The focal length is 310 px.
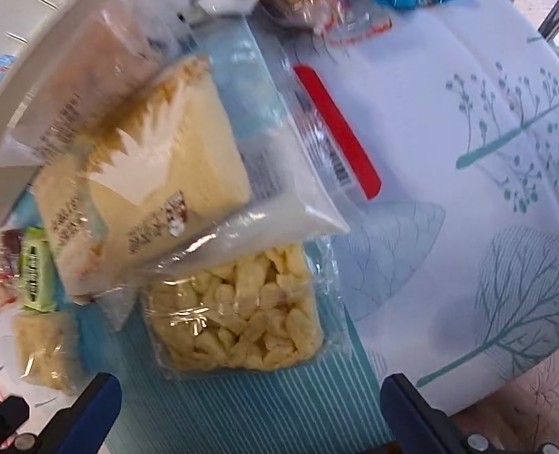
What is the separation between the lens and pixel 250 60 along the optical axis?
18.2 cm

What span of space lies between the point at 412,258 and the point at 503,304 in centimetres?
6.5

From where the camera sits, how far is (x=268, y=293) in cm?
14.4

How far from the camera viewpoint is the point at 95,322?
0.20 metres

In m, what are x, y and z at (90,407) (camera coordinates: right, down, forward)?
(-0.059, 0.054, 0.071)

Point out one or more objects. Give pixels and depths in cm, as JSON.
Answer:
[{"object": "striped runner", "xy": [249, 422], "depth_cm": 16.8}]

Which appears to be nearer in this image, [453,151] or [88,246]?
[453,151]

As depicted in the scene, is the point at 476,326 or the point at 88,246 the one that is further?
the point at 88,246

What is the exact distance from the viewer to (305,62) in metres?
0.17

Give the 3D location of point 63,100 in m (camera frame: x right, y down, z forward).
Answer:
(-0.106, -0.072, 0.122)

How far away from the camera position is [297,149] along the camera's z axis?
172 millimetres

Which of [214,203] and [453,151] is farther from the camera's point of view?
[453,151]

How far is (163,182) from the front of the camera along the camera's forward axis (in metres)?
0.14

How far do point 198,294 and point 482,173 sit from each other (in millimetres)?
172

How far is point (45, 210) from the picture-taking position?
201 mm

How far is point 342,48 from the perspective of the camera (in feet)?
0.56

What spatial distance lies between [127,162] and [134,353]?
13.3cm

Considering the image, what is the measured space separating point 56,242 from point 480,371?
30.6cm
